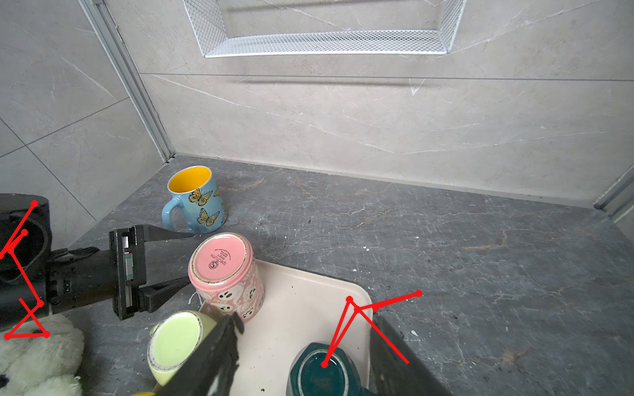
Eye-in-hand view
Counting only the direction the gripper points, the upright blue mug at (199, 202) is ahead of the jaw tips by thirty-three centimetres.
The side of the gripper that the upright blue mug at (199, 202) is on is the left.
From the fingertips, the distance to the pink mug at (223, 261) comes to twenty-four centimetres.
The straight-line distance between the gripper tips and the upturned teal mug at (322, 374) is sixteen centimetres.
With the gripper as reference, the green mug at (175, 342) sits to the left.
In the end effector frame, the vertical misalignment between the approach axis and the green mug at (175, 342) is sixteen centimetres down.
